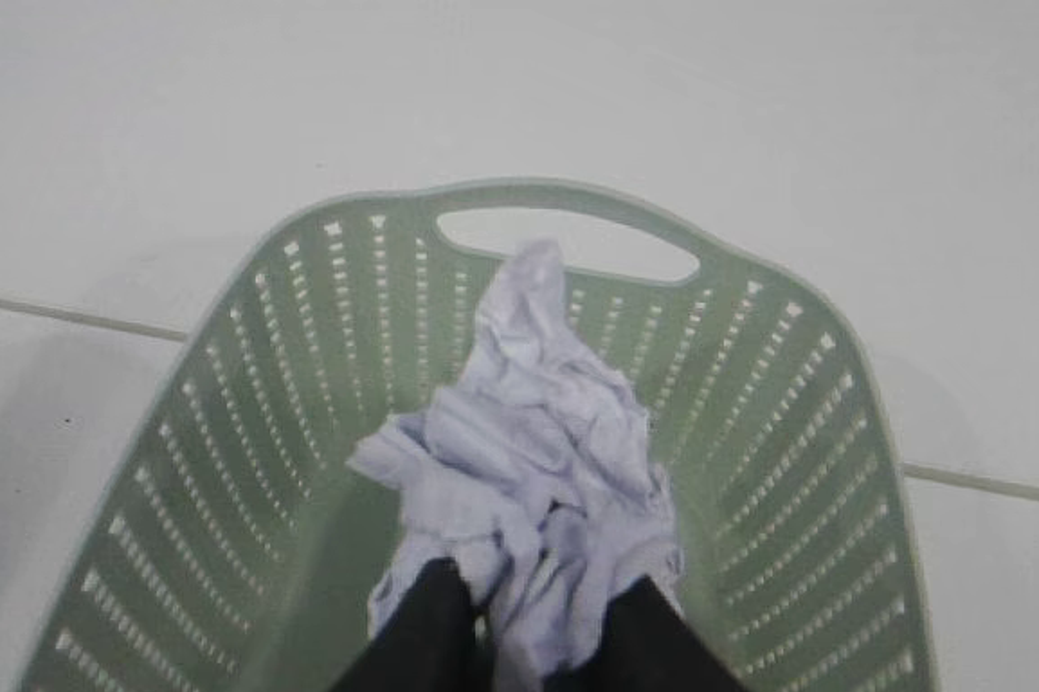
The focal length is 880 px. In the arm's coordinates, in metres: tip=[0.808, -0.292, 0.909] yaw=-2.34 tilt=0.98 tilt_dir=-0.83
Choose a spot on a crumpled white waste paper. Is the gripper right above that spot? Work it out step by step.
Crumpled white waste paper: at (530, 469)
Where the gripper would land: (524, 583)
Error right in the image ≈ -0.001 m
Error up in the image ≈ 0.011 m
Image right, in the arm's axes = (cos(yaw), sin(yaw)) = (cos(-2.34), sin(-2.34)) = (-0.696, -0.718)
Image up, in the arm's axes = (-sin(yaw), cos(yaw)) = (0.718, -0.696)
Move = error right × image right + error up × image up = -0.001 × (-0.696, -0.718) + 0.011 × (0.718, -0.696) = (0.009, -0.007) m
New position = tip + move = (0.808, -0.292) + (0.009, -0.007) = (0.817, -0.299) m
Length of the move = √(0.009² + (-0.007)²) = 0.011 m
Lined up (within 0.02 m)? 0.011 < 0.02, so yes
